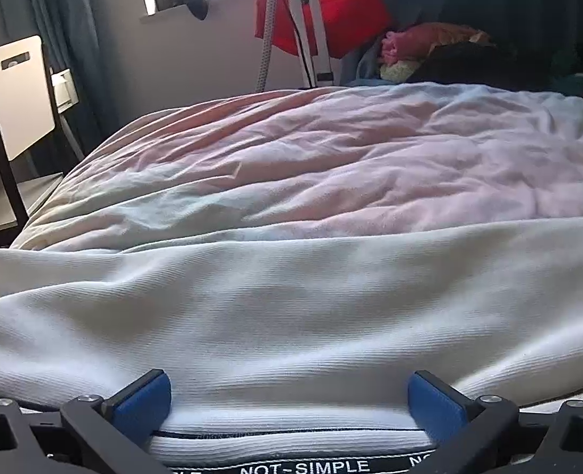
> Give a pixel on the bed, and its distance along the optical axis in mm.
(341,167), 342 millimeters
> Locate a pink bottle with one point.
No pink bottle in this image.
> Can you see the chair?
Yes.
